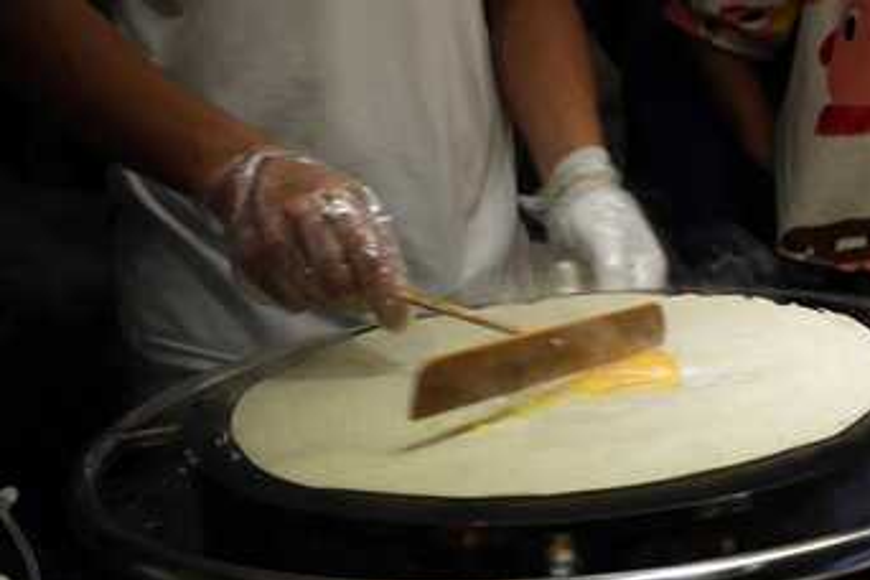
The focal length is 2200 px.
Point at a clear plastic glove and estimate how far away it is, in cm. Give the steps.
Position in the image: (309, 235)
Edge pixels: (222, 174), (408, 309)
Apparent size = sqrt((408 - 222)^2 + (309 - 174)^2) = 230 px
Physical size ≈ 15.4 cm
Depth = focal length * physical size / apparent size = 2200 * 15.4 / 230 = 147.3 cm
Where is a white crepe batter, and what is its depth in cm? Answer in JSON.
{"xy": [571, 438], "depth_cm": 132.1}
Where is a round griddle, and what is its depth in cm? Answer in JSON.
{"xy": [578, 538], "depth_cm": 119.3}
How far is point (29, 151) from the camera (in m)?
2.146
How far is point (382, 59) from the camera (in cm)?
188.5
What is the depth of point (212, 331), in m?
1.918
